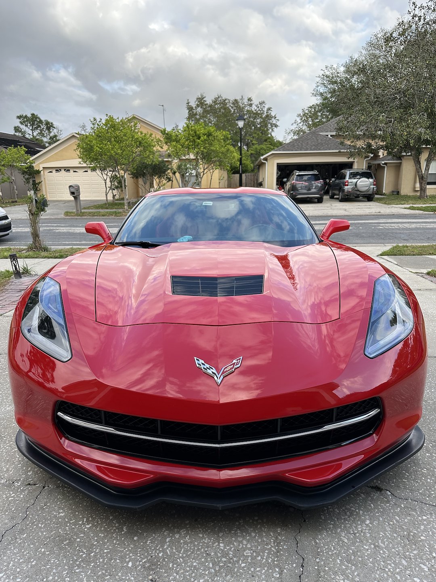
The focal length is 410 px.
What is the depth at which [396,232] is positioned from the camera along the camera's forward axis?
11547 mm

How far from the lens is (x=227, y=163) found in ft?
96.4

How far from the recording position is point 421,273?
19.8 feet

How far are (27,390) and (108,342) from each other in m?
0.39

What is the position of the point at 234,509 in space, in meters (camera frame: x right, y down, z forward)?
(0.07, 0.92, 1.73)

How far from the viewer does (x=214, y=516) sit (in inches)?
66.4

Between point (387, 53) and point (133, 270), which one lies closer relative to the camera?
point (133, 270)

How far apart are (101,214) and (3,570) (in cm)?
2073

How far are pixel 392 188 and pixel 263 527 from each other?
1181 inches

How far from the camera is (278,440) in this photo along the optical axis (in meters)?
1.48

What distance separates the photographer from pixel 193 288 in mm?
1927

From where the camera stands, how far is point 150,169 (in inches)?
1009

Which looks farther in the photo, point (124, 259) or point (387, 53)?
point (387, 53)

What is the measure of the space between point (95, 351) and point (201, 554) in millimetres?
856

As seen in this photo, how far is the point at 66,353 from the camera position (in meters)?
1.65

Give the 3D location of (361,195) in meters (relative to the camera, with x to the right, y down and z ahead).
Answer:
(7.90, -5.29, 22.69)

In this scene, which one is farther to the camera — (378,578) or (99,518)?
(99,518)

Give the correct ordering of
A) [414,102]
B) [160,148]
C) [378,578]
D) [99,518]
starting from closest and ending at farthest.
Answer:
[378,578] < [99,518] < [414,102] < [160,148]

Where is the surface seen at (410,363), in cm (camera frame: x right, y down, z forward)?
(80, 30, 170)

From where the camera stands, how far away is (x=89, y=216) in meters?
20.2

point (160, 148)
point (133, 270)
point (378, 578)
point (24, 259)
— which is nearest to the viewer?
point (378, 578)

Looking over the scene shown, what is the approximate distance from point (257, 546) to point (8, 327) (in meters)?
3.46

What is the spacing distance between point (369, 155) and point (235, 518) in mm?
29481
